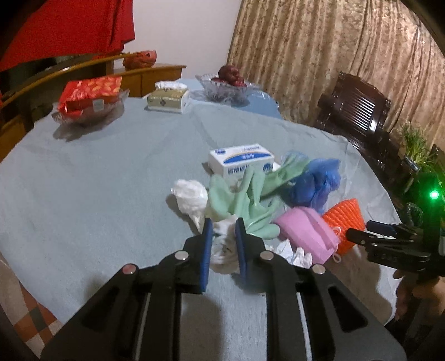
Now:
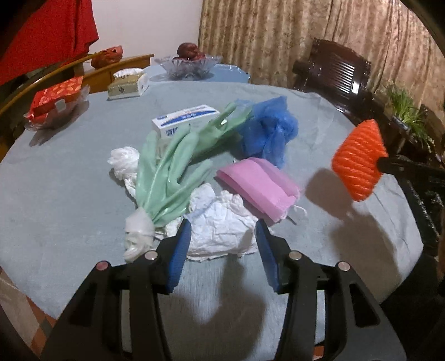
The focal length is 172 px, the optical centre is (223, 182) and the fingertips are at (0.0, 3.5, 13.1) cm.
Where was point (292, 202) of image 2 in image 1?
[332, 253]
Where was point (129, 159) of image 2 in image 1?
[204, 198]
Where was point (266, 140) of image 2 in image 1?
[315, 192]
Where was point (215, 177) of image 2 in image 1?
[273, 223]
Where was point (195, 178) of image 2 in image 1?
[261, 224]
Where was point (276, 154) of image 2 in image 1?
[320, 205]
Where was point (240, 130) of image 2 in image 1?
[295, 180]
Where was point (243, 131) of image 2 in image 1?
[297, 181]
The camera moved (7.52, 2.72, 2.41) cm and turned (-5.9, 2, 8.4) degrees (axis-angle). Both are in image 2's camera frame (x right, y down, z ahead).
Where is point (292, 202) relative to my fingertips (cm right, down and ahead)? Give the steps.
Match in image 1: (332, 253)
Lens distortion: too large to triangulate
Depth by eye ≈ 15.9 cm
Right of the camera ≈ 6.8 cm
Down from the camera ≈ 2.0 cm
From the fingertips = (right, down, depth) - fingertips = (6.8, 2.0, 15.9) - (0.0, 3.5, 13.1) = (6.8, -1.5, 2.8) cm
Between the fingers? no
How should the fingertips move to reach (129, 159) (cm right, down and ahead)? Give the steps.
Match in image 1: (204, 198)
Lens distortion: too large to triangulate
Depth by eye ≈ 17.6 cm
Right of the camera ≈ -11.0 cm
Down from the camera ≈ -2.7 cm
From the fingertips = (right, down, depth) - fingertips = (-11.0, -2.7, 17.6) - (0.0, 3.5, 13.1) = (-11.0, -6.2, 4.5) cm
Between the fingers? no
